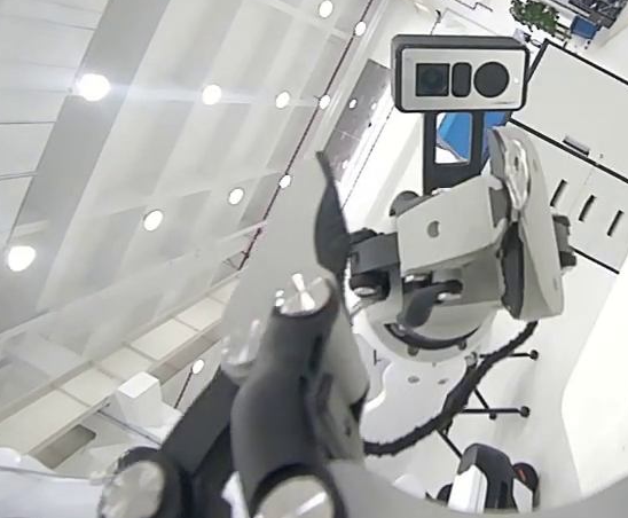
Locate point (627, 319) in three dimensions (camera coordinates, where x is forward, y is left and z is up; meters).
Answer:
(0.523, -0.320, -0.069)

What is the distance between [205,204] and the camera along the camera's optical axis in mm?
6415

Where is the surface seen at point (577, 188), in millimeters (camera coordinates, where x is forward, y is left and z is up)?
(2102, -1091, 271)

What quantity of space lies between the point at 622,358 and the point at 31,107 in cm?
423.8

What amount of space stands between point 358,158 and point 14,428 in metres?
4.110

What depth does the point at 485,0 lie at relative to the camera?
226.41 inches

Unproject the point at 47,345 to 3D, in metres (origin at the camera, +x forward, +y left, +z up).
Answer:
(5.522, 2.156, -0.687)

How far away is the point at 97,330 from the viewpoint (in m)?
6.000

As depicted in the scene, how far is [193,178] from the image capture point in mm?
5915

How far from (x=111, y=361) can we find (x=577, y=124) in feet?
17.414

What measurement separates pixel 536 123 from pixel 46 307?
4.505m

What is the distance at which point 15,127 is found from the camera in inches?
158.55

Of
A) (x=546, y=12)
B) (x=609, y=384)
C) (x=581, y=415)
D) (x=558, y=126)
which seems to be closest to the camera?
(x=609, y=384)

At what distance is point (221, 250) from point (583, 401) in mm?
6641

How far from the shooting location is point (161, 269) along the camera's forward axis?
20.768ft

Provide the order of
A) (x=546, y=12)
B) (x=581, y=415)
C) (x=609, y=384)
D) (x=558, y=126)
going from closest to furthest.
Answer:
(x=609, y=384) < (x=581, y=415) < (x=558, y=126) < (x=546, y=12)

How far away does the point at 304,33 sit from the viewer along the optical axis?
232.86 inches

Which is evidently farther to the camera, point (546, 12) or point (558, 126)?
point (546, 12)

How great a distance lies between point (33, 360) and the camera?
216.15 inches

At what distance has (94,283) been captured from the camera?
18.531 feet

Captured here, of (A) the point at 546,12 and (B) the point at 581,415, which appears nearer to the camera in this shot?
(B) the point at 581,415

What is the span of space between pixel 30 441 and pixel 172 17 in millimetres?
3545
